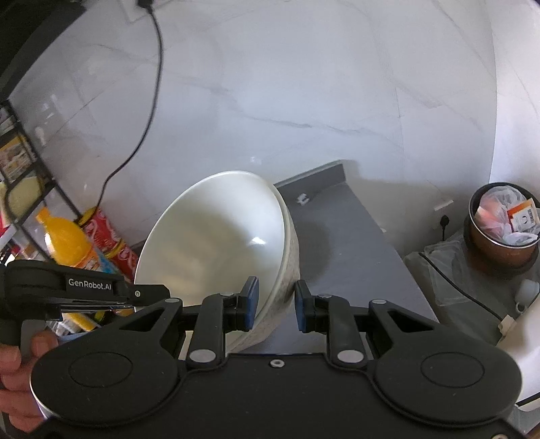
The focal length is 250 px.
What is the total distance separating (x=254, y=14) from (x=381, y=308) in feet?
1.479

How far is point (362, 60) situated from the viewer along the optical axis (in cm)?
38.8

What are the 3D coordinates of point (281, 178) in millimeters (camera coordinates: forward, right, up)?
(524, 11, 90)

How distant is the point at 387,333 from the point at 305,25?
463mm

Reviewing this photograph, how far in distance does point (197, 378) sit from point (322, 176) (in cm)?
50.2

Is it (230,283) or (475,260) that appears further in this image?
(475,260)

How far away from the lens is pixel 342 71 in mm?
401

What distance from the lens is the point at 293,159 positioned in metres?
0.503

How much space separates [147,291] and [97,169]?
0.409 m

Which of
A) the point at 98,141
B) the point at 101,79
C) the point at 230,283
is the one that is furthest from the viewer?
the point at 98,141

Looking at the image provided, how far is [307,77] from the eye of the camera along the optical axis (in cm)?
40.1

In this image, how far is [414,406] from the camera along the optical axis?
0.035m

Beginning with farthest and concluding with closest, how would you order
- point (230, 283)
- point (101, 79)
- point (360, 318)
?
1. point (101, 79)
2. point (230, 283)
3. point (360, 318)

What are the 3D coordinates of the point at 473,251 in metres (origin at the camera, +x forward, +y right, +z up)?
(0.490, 0.498, -0.075)

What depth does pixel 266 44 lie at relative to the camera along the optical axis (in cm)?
35.2

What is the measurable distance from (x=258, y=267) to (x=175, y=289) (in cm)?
7.4

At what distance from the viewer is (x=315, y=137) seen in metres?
0.479

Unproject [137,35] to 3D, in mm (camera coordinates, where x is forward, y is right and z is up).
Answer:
(292, -240, 320)

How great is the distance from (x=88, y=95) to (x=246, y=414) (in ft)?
1.756

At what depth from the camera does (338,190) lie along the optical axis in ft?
1.703

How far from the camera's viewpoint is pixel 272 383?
0.156 ft

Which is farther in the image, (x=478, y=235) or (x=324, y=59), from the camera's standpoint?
(x=478, y=235)

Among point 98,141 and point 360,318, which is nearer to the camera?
point 360,318
